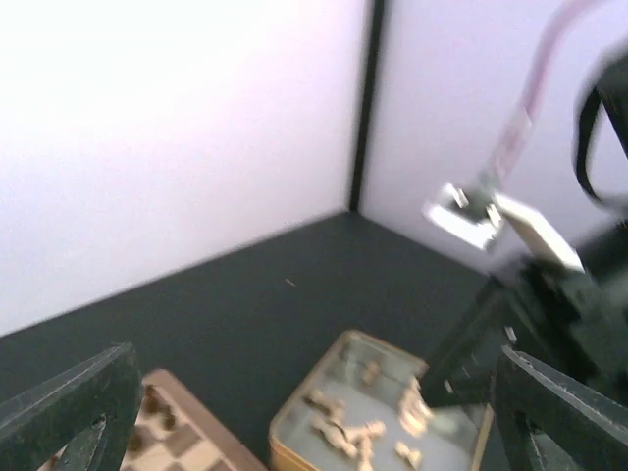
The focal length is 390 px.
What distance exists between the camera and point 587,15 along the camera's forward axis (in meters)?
0.555

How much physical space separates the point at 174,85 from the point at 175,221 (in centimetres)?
22.5

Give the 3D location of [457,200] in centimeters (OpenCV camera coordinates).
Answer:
(7.6, -2.0, 20.6)

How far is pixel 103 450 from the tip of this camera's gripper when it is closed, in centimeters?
4.9

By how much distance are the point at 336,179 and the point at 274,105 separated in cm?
27.2

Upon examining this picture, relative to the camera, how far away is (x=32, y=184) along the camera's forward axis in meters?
0.505

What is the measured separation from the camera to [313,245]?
79.3 centimetres

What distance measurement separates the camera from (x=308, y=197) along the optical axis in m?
0.896

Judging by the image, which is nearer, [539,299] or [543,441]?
[543,441]

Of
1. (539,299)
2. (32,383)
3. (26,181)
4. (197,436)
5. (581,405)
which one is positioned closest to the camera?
(581,405)

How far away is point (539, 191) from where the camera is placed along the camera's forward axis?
677mm

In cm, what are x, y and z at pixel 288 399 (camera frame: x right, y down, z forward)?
(-3.2, 19.6, 46.6)

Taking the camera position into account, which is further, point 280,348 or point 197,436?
point 280,348

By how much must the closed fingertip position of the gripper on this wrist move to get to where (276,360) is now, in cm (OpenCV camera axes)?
(-5.4, 13.2, 42.3)

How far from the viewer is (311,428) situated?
16.91 inches

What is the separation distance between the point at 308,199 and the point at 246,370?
1.581ft

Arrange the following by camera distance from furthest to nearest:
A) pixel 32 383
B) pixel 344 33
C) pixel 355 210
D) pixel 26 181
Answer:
pixel 355 210, pixel 344 33, pixel 26 181, pixel 32 383

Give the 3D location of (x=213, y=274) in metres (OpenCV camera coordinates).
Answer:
(-0.182, 0.064, 0.685)

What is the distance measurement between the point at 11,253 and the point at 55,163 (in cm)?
13.8

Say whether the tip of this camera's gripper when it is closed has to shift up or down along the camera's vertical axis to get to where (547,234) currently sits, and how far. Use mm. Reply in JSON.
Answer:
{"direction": "up", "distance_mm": 35}

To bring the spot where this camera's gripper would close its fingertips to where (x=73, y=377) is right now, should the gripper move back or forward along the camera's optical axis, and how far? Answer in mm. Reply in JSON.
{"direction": "back", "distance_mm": 23}

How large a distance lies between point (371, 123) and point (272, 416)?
0.684 metres

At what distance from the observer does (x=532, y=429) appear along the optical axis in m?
0.081

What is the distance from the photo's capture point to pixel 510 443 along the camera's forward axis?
86mm

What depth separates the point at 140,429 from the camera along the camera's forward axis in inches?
15.46

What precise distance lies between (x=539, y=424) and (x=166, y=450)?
1.292 ft

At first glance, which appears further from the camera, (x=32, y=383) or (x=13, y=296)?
(x=13, y=296)
